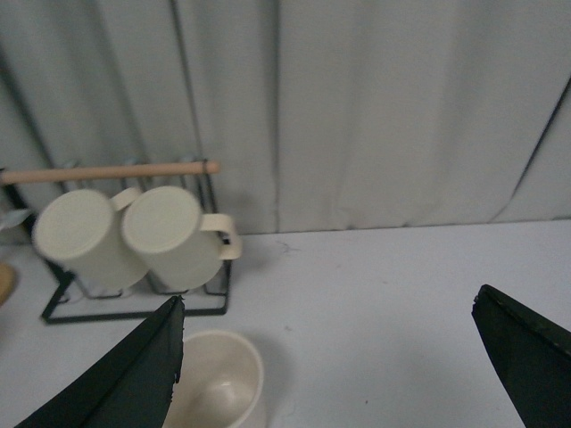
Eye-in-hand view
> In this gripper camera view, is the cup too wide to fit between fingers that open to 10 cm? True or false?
false
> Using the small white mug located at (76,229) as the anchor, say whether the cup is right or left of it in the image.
right
